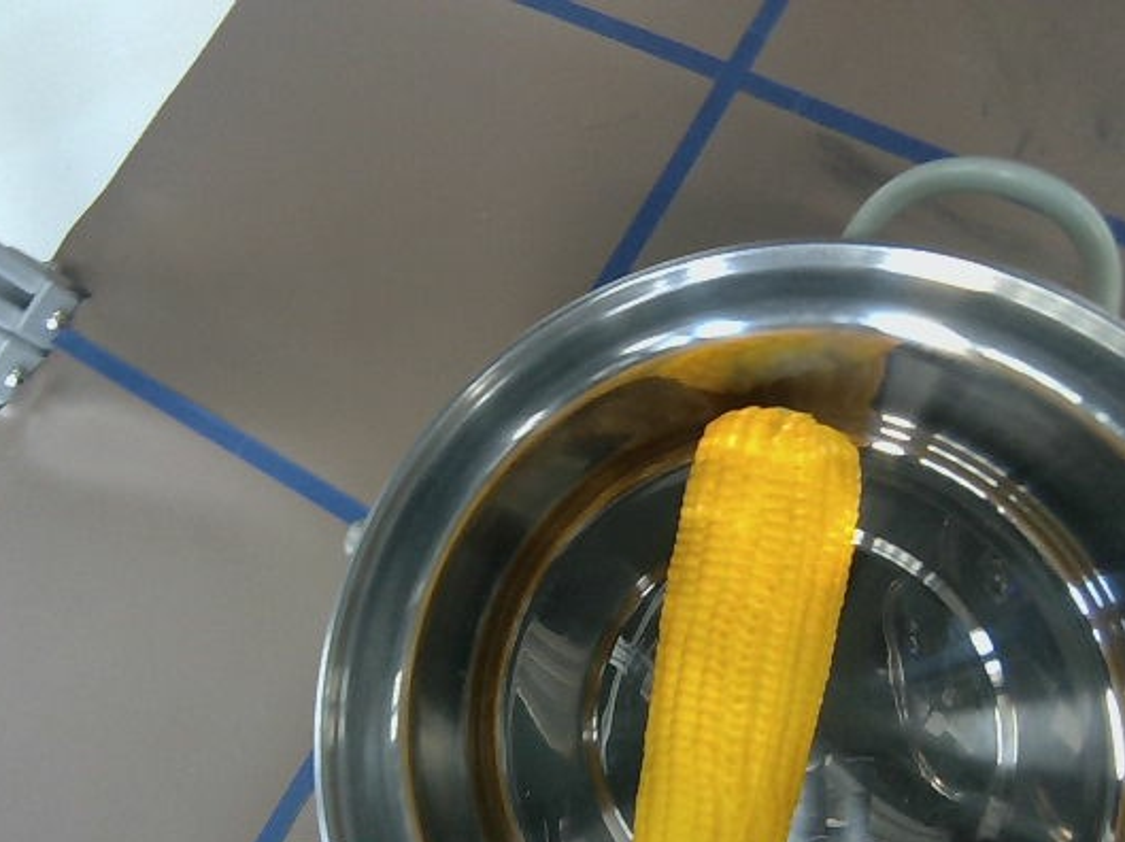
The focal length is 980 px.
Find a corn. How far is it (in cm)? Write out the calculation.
Pixel: (770, 500)
Edge pixels: (650, 701), (813, 734)
Apparent size = sqrt((813 - 650)^2 + (734 - 701)^2) = 166 px
Physical size ≈ 4.5 cm
Distance from the camera = focal length * physical size / apparent size = 980 * 4.5 / 166 = 26.6 cm
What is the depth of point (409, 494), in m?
0.26
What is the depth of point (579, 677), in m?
0.33
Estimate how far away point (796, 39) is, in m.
0.41
